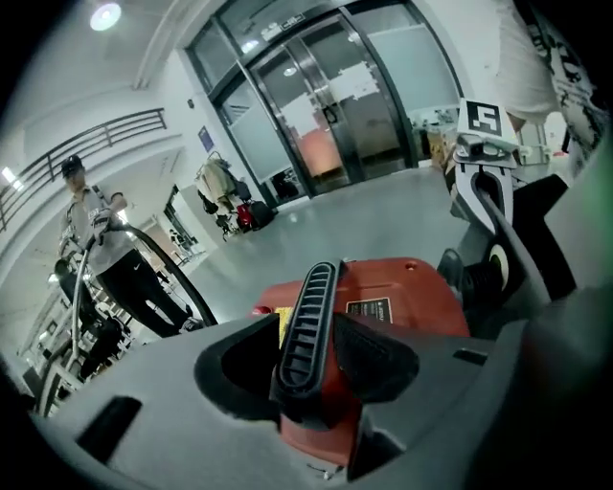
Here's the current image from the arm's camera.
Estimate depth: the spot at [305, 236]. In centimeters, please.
139.7 centimeters
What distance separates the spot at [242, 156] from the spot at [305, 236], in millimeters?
2336 millimeters
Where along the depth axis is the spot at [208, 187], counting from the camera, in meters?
2.194 meters
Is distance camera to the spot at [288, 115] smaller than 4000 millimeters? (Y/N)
Y
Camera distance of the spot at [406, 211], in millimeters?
964 millimeters
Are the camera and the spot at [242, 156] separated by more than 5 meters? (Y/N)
N
